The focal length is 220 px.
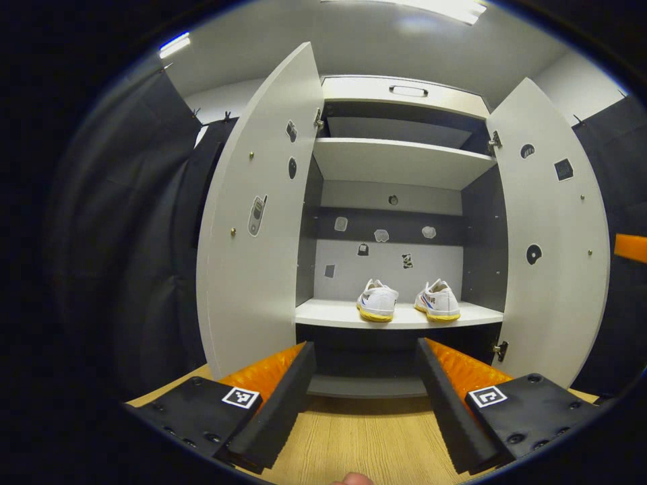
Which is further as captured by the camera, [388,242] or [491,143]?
[388,242]

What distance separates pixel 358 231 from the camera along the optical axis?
654mm

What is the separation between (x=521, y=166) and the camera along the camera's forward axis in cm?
24.9

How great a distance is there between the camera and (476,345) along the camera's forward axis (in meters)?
0.386

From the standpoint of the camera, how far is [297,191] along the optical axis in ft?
1.236

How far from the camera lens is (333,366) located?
0.475 metres

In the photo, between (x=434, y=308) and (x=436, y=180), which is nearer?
(x=434, y=308)

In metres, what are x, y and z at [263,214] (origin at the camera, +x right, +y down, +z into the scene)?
(-0.075, -0.039, 0.258)

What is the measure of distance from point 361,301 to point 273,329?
196 millimetres

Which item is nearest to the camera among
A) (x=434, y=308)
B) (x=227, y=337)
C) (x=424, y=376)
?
(x=424, y=376)

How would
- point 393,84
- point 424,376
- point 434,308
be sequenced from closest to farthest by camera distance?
point 424,376 → point 434,308 → point 393,84

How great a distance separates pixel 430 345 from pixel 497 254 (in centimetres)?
41.4

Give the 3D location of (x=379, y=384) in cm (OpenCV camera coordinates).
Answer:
(10.9, 36.9, 38.0)

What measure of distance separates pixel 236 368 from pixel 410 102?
27.21 inches

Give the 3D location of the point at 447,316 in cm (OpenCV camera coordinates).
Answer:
(21.5, 15.3, 31.8)

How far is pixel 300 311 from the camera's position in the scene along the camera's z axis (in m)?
0.443

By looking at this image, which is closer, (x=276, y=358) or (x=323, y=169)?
(x=276, y=358)

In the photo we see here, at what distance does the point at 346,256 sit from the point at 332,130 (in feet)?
1.545

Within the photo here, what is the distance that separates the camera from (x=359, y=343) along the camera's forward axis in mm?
609

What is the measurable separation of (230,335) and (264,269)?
10.9 cm

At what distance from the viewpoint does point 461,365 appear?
83 mm

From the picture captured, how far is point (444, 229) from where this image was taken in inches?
23.77

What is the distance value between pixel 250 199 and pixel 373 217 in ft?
1.599
